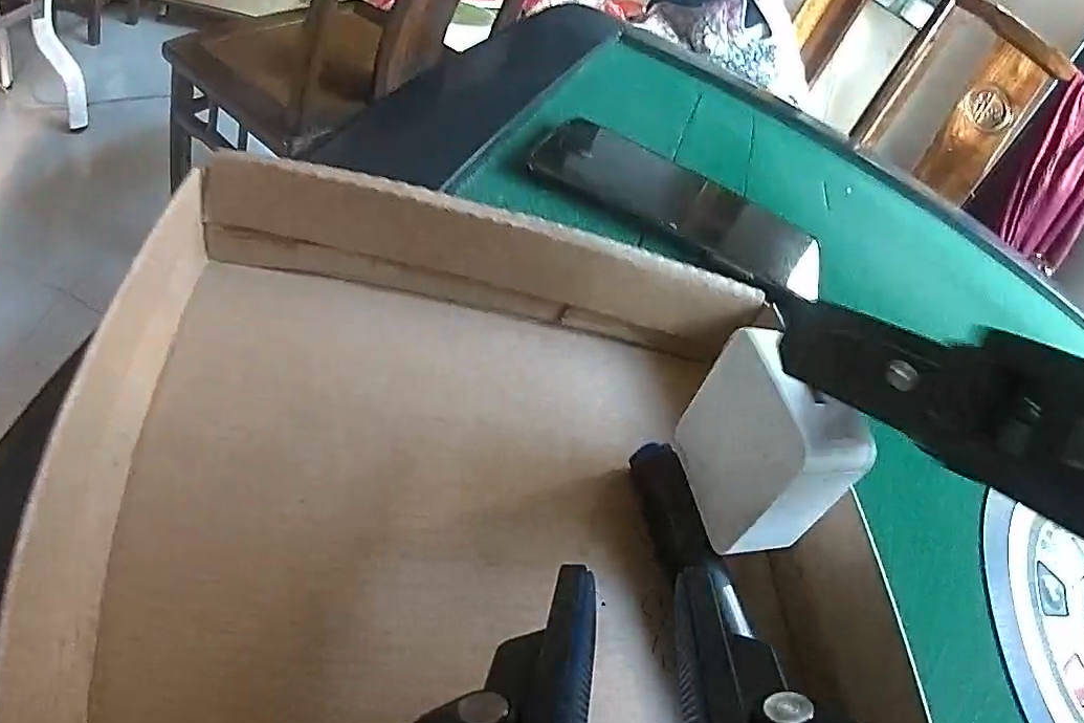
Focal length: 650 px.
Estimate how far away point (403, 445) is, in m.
0.166
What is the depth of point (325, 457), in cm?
15.3
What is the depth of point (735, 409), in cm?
17.2
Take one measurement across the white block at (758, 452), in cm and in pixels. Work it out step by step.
Actual size ≈ 4.9 cm
Endpoints: (697, 392), (821, 515)
Size in the image = √((821 - 697)² + (515 - 392)²) = 175 px
